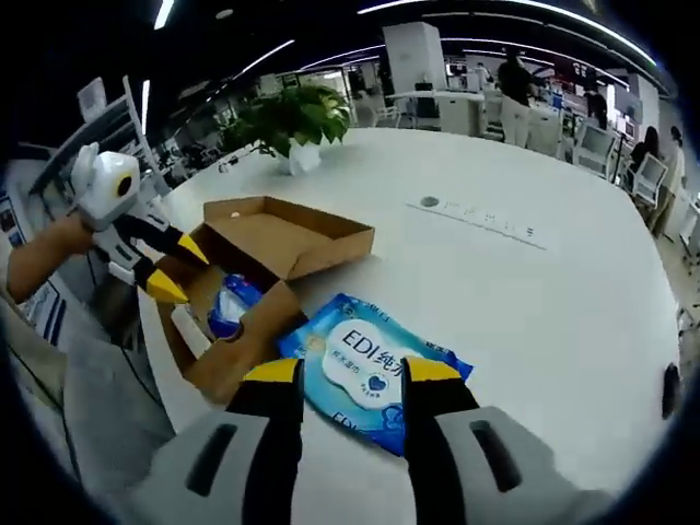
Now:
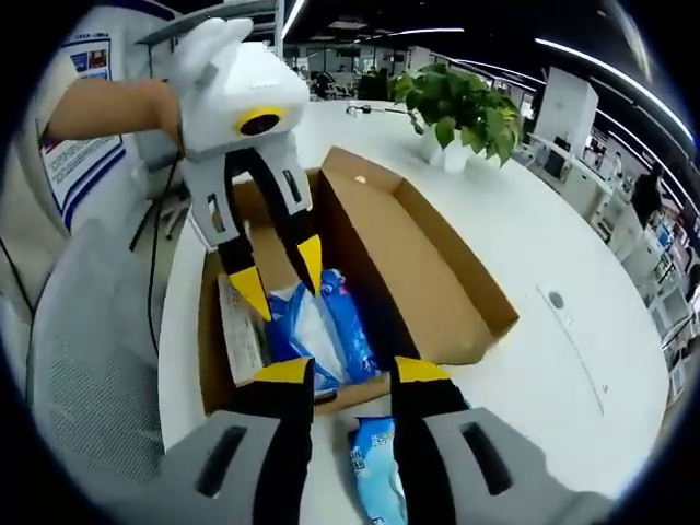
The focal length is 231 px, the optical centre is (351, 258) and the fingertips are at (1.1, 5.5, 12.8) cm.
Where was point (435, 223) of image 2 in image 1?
[294, 210]
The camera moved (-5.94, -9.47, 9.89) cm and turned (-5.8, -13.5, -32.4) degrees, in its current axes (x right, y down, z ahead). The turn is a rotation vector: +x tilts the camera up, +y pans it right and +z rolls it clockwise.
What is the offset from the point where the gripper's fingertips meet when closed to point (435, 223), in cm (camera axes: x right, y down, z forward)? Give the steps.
In image 1: (294, 210)
Lens distortion: too large to triangulate
Estimated depth: about 32.1 cm
Right of the camera: about 12.5 cm
Down from the camera: about -5.2 cm
From the fingertips = (right, down, depth) - fingertips = (12.5, -5.2, 32.1) - (1.1, 5.5, 12.8) = (11.4, -10.7, 19.3) cm
Between the fingers? no
